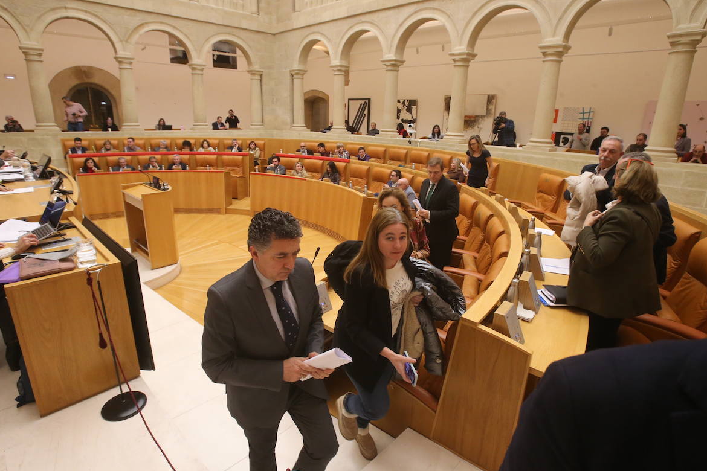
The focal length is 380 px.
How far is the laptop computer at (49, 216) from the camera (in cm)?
291.8
